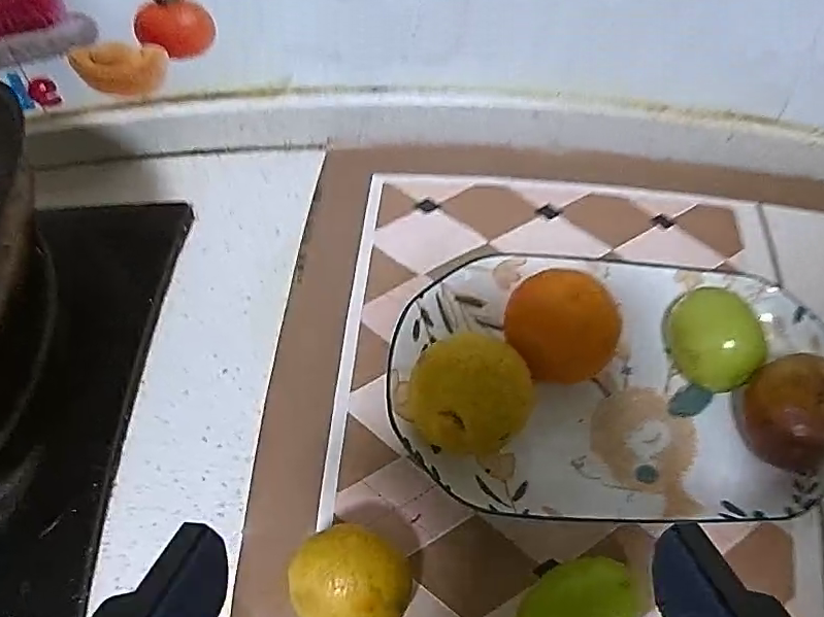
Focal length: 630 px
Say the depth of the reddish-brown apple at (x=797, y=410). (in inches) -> 11.2 in
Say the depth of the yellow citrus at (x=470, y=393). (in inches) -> 11.4 in
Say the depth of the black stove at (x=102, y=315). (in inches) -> 15.2 in
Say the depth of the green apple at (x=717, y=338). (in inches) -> 12.4 in
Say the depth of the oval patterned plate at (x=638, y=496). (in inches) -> 12.3 in
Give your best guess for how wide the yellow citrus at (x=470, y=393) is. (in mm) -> 60 mm
